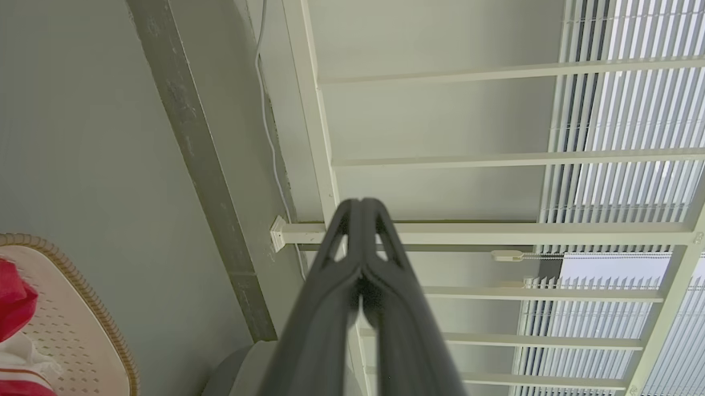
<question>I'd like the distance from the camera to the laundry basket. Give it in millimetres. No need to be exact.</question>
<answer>Somewhere near 433 mm.</answer>
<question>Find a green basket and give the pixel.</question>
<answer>This image doesn't seem to have a green basket in it.</answer>
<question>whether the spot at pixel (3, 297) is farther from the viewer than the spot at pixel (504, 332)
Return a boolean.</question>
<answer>False</answer>
